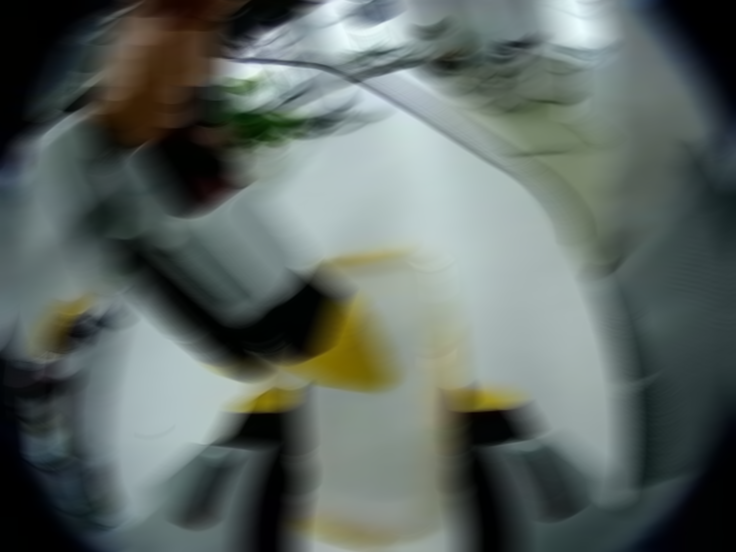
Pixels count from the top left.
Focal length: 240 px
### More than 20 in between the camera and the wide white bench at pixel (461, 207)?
no

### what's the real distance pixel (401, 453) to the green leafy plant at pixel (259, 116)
Around 24.0 in.

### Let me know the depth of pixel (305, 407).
That's 7.6 in.

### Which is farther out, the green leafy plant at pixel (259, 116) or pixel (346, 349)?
Farther: the green leafy plant at pixel (259, 116)

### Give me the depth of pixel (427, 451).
I'd estimate 5.6 in.

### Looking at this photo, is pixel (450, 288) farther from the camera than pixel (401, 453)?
yes

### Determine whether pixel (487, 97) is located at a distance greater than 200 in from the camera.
no

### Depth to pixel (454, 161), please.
The depth is 12.7 in.

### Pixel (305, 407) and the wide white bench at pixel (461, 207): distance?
About 10.6 in apart.

